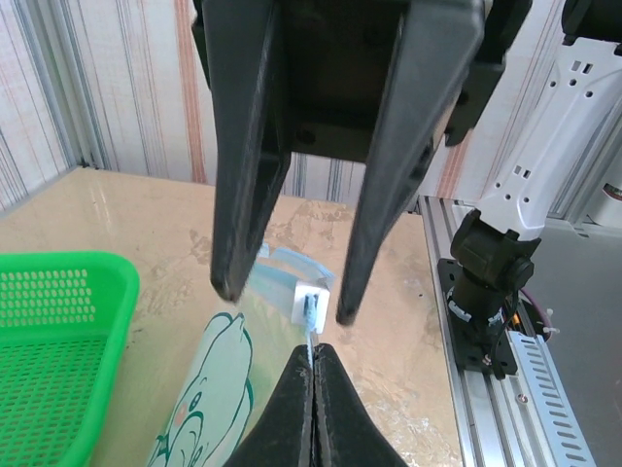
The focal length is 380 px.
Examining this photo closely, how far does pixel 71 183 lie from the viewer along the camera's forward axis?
730 mm

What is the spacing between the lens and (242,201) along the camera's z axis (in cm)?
9.5

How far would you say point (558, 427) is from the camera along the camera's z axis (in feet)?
1.29

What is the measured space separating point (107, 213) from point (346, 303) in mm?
665

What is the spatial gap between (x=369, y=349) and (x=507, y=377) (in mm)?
162

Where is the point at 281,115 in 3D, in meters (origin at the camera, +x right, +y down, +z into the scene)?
(-0.009, -0.039, 0.127)

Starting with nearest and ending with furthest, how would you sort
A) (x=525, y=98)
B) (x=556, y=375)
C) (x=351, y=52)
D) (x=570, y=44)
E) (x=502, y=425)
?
(x=351, y=52) → (x=570, y=44) → (x=502, y=425) → (x=556, y=375) → (x=525, y=98)

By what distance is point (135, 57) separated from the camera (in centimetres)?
70.7

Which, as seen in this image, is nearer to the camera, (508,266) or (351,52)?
(351,52)

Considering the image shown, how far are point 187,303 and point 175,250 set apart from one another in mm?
116

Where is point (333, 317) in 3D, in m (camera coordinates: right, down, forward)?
(0.035, 0.112, 0.491)

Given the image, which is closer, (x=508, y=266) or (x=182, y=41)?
(x=508, y=266)

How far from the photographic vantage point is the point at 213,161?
0.81 m

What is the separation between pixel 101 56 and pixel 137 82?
7.6cm

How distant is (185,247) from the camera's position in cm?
59.1

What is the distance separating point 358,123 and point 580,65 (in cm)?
31.2

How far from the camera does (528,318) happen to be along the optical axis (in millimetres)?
512

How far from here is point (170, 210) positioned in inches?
26.43

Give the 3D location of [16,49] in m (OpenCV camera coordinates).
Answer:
(-0.506, -0.315, 0.652)

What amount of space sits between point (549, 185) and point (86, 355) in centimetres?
52.6

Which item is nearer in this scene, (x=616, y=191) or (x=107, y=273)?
(x=107, y=273)

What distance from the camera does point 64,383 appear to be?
0.39m

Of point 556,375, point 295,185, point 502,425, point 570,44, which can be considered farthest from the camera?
point 295,185
